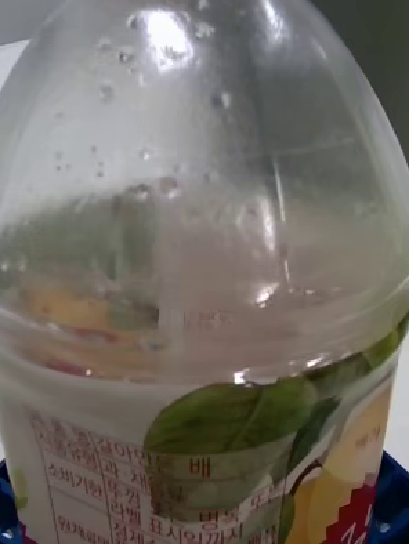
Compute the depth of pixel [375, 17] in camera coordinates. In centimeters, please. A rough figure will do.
26
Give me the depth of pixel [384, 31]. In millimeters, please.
269
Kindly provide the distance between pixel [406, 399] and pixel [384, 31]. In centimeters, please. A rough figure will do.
18
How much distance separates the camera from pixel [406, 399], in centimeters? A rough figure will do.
24
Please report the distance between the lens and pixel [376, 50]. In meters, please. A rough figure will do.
0.28
